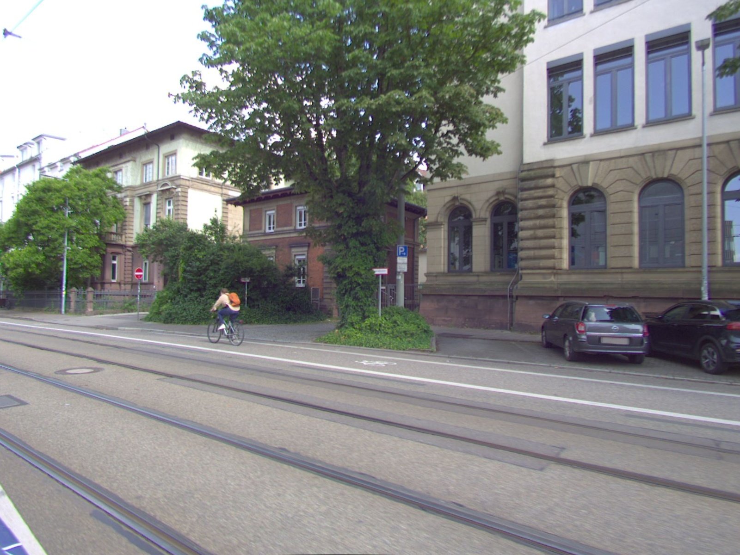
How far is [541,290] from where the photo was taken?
1776 centimetres

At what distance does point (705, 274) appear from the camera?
600 inches

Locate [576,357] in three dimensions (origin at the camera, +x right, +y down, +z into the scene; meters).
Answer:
(5.05, 1.91, 11.71)

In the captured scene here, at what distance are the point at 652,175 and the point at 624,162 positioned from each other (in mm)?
993

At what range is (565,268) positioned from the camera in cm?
1763

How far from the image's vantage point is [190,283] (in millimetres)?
22037

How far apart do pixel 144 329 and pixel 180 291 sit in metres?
3.55

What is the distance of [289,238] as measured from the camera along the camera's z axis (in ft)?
87.7

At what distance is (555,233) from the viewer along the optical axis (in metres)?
17.7

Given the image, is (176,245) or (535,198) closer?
(535,198)

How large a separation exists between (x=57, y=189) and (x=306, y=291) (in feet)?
62.2

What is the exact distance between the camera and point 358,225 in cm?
1523

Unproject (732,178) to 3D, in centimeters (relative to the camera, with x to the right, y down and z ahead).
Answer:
(1138, -305, 1531)

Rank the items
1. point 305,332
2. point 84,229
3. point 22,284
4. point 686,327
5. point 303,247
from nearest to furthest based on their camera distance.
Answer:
point 686,327
point 305,332
point 303,247
point 84,229
point 22,284

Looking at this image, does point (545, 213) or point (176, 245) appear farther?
point (176, 245)

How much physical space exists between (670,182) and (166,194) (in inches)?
1195

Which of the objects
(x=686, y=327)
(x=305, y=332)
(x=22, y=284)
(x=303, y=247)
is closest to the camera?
(x=686, y=327)

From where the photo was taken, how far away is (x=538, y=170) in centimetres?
1818

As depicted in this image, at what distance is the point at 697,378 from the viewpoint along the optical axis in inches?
390

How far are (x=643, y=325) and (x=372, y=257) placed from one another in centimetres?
760

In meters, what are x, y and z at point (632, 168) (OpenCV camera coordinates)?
(8.99, -3.66, 16.46)

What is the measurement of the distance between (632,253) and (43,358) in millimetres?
17602

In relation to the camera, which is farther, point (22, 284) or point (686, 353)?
point (22, 284)
